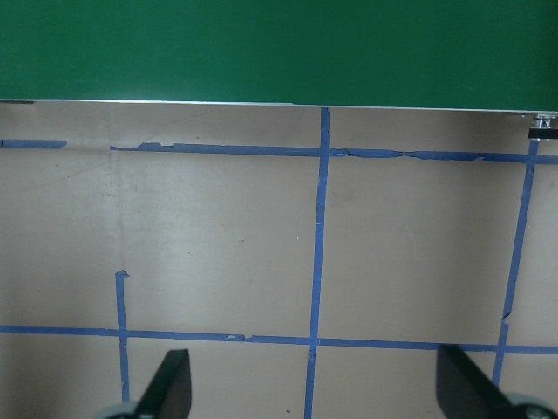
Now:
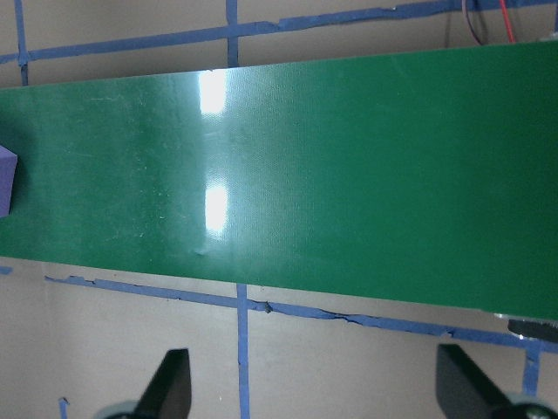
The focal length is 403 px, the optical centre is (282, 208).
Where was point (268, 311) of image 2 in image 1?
[346, 156]
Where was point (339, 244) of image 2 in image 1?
[448, 71]
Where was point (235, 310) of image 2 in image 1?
[318, 158]
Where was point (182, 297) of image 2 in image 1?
[268, 152]
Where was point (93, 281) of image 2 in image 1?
[172, 146]
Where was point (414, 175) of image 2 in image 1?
[500, 21]
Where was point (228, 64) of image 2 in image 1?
out of view
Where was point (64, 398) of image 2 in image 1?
[123, 270]
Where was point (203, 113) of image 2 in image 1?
out of view
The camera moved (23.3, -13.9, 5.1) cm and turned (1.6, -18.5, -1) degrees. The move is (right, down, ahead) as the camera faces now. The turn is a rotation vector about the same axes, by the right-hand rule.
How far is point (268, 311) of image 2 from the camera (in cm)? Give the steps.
Same point in image 1: (346, 156)
Lens distortion: small
Corrected for the turn = (346, 156) rotated by (-1.6, 18.5, 1) degrees = (492, 165)
Parallax in x = 492 - 268 = 224 px
Pixels from centre = 492 - 282 = 210 px
Depth = (focal length * move right - pixels from centre * move ahead) / parallax = (403 * 23.3 - 210 * 5.1) / 224 = (9389.9 - 1071) / 224 = 8318.9 / 224 = 37.1 cm
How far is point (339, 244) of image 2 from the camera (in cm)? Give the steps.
Same point in image 1: (448, 71)
Lens distortion: small
Corrected for the turn = (448, 71) rotated by (-1.6, 18.5, 1) degrees = (631, 59)
Parallax in x = 631 - 339 = 292 px
Pixels from centre = 631 - 282 = 349 px
Depth = (focal length * move right - pixels from centre * move ahead) / parallax = (403 * 23.3 - 349 * 5.1) / 292 = (9389.9 - 1779.9) / 292 = 7610 / 292 = 26.1 cm
